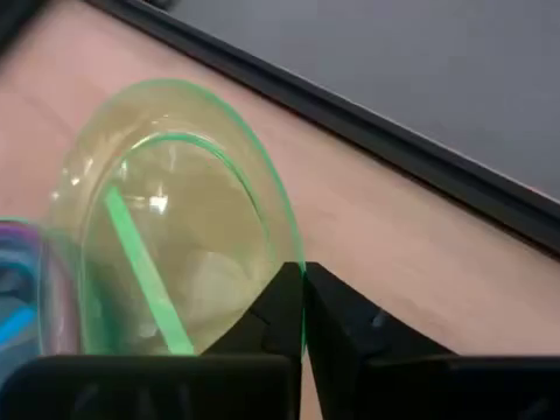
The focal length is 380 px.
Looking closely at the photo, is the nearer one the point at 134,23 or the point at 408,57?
the point at 408,57

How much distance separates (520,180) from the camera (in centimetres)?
20.5

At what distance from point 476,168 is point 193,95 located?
0.678 feet

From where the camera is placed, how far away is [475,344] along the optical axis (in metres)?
0.193

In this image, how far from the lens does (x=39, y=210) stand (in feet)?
1.021

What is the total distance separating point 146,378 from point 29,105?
0.419m

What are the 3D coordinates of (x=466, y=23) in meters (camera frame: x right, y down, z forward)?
(0.120, -0.121, 0.250)

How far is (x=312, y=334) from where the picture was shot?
0.295 ft

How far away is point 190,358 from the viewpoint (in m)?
0.035

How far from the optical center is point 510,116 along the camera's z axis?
0.222m

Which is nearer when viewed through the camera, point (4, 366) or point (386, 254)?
point (386, 254)

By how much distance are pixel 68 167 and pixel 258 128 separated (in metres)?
0.170

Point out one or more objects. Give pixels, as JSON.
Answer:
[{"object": "lime plate", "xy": [168, 222]}]

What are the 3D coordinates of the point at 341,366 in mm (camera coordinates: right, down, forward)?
(11, 29, 70)

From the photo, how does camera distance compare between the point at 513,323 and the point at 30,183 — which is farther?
the point at 30,183

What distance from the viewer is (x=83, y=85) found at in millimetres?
345

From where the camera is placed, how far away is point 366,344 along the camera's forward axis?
0.062 meters

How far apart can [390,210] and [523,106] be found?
0.095 metres
